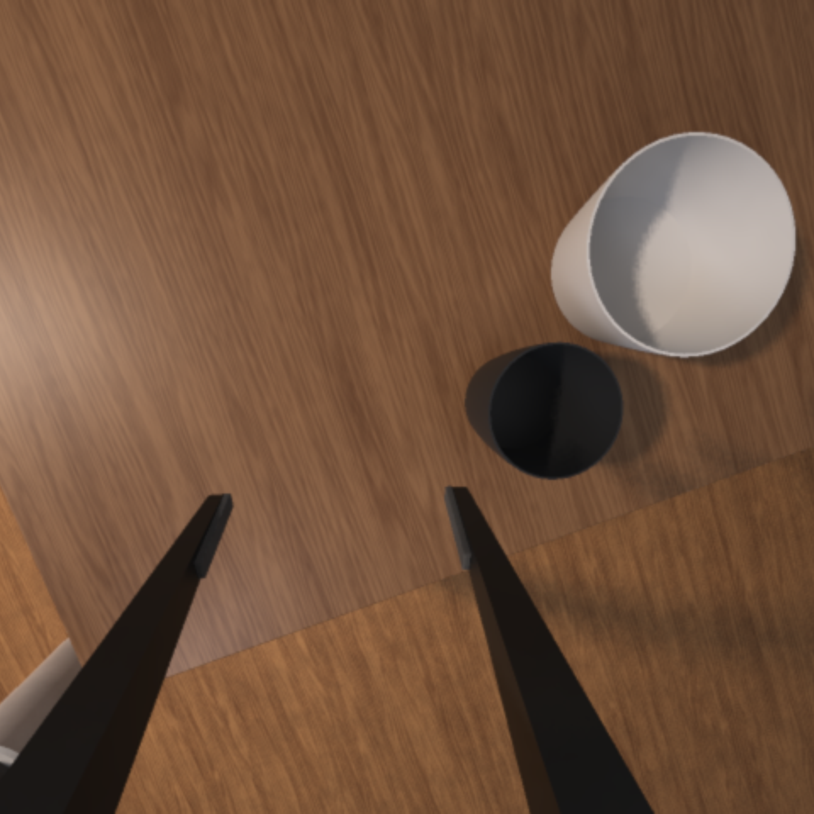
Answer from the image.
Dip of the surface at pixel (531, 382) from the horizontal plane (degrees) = 0°
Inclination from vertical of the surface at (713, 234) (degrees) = 10°
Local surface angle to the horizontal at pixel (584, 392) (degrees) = 85°
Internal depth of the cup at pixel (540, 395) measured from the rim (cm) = 7.4 centimeters
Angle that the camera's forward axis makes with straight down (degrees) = 10°
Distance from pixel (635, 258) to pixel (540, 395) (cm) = 13.7 centimeters
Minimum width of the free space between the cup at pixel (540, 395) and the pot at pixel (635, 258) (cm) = 2.4 centimeters
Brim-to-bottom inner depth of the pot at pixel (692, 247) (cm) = 7.4 centimeters
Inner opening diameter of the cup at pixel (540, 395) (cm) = 8.9 centimeters
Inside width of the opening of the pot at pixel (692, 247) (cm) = 14.0 centimeters
